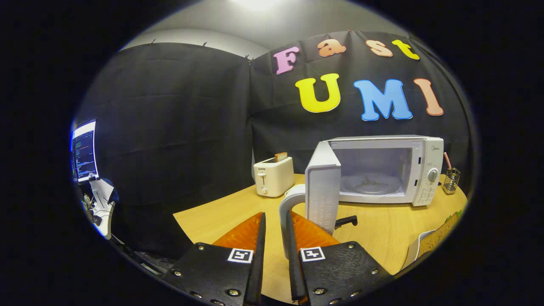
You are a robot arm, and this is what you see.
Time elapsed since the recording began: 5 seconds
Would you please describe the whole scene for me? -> A two-fingered gripper with orange tips reaches over a light wooden table, where a white microwave stands with its door open and a small white toaster sits nearby. Black curtains hang behind the table, decorated with colourful letters that read "Fast UMI". A bright screen can be seen at the far left edge.
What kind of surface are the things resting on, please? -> A light wooden tabletop
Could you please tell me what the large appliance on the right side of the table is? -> A white microwave oven
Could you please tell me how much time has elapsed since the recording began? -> 5 seconds
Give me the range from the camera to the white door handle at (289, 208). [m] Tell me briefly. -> About 0.137 m from the camera.
